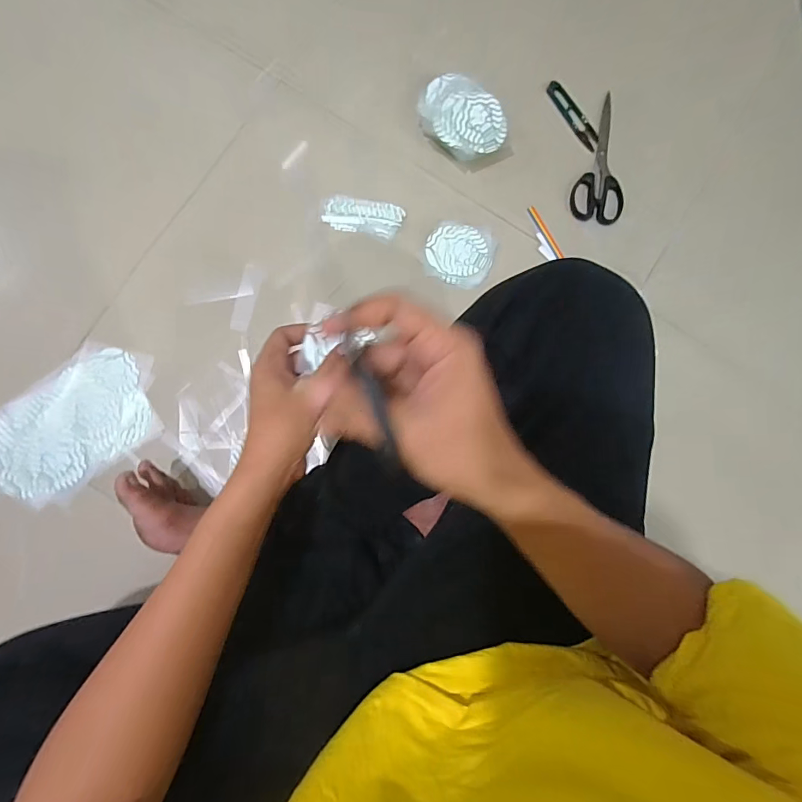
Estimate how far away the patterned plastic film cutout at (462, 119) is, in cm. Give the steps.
Edge pixels: (426, 86), (501, 150)
Actual span across the line of sight ~ 13.7 cm
Apparent span = sqrt((501 - 426)**2 + (150 - 86)**2) = 99 px
Focal length ~ 440 px
Depth = focal length * actual span / apparent span = 440 * 13.7 / 99 = 60.9 cm
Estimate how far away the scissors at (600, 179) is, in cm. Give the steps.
Edge pixels: (604, 97), (620, 218)
Actual span across the line of sight ~ 17.7 cm
Apparent span = sqrt((620 - 604)**2 + (218 - 97)**2) = 122 px
Depth = focal length * actual span / apparent span = 440 * 17.7 / 122 = 63.8 cm
